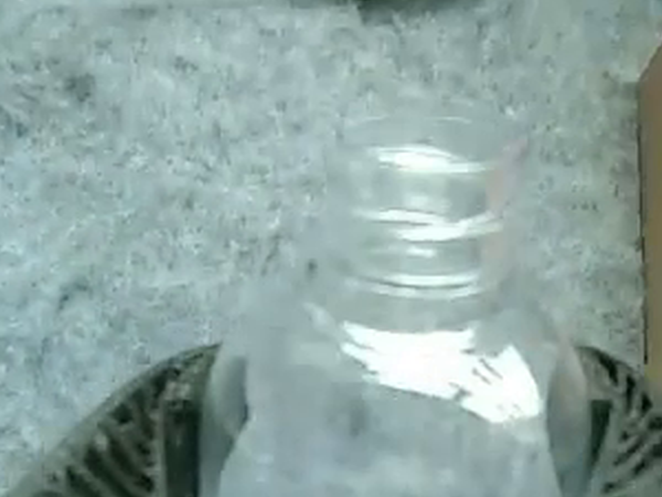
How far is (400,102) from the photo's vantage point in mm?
302

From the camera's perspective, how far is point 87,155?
290mm

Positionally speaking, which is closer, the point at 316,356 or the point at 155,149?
the point at 316,356

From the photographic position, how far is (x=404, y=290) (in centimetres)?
11.2

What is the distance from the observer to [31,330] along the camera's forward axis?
0.275m

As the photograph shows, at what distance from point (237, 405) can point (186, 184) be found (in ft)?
0.599

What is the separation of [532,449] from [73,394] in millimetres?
187

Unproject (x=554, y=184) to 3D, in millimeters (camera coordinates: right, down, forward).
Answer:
(68, -19, 298)

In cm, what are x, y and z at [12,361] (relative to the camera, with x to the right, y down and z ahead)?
(-8.4, 3.0, 27.2)

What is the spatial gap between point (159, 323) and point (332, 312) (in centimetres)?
17.2

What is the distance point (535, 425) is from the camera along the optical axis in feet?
0.357

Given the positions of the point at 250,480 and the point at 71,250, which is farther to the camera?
the point at 71,250

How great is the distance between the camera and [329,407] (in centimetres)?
11.1

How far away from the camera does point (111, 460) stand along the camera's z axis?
10.3 centimetres

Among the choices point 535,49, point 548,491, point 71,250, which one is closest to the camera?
point 548,491

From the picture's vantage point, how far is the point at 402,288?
4.41 inches

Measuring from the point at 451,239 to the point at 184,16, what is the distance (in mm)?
213
